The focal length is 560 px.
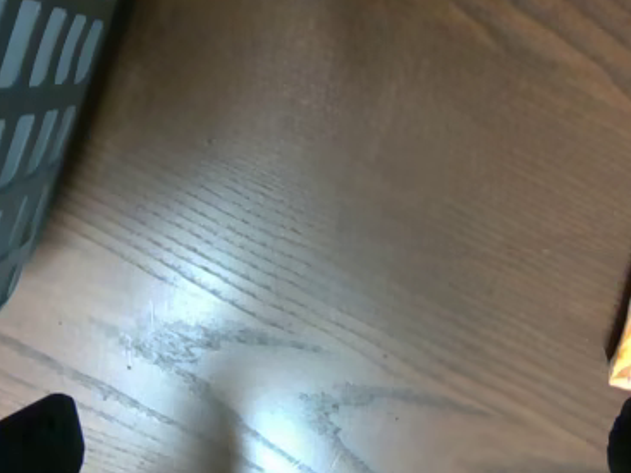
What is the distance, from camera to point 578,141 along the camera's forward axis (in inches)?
11.13

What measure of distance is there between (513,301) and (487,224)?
1.86 inches

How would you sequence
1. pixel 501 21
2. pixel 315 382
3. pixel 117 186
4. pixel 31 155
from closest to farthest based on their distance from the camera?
pixel 31 155, pixel 501 21, pixel 117 186, pixel 315 382

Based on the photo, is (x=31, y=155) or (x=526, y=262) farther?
(x=526, y=262)

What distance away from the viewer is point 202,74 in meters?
0.279

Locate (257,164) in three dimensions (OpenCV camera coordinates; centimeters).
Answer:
(-3.0, -3.7, 28.9)

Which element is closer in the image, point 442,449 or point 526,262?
point 526,262

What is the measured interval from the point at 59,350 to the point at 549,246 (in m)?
0.274

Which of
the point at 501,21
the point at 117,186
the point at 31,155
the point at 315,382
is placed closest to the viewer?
the point at 31,155

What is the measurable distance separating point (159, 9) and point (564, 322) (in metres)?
0.270

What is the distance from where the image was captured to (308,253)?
0.300 meters

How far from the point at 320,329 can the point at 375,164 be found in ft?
0.313

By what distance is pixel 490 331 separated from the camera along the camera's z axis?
0.309m

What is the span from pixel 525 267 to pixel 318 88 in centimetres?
14.6

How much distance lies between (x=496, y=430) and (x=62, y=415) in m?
0.283

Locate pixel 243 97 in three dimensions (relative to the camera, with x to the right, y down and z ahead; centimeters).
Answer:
(-3.6, -7.0, 28.1)

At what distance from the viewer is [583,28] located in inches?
10.61

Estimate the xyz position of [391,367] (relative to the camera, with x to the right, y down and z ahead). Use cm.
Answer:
(4.3, 7.4, 31.5)

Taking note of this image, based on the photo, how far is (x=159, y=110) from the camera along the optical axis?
28.3cm

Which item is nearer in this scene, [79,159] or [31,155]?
[31,155]

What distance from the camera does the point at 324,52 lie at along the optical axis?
0.275 metres

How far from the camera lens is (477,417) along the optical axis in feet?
1.056

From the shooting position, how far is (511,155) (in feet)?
0.936
